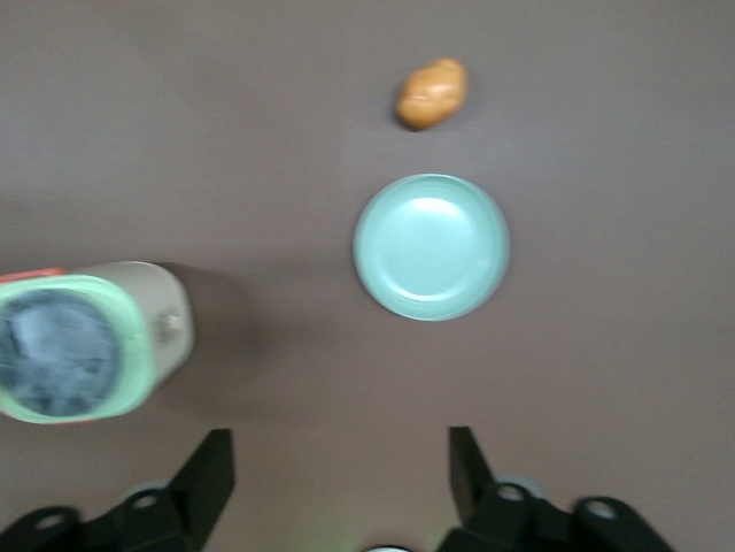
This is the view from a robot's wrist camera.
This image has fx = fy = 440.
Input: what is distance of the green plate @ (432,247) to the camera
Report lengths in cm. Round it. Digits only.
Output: 61
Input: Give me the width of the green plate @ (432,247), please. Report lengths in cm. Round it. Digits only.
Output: 21
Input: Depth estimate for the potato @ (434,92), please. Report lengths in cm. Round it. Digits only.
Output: 54
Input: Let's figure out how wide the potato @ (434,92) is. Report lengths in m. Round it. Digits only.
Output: 0.06
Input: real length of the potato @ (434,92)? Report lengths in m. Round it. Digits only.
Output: 0.10
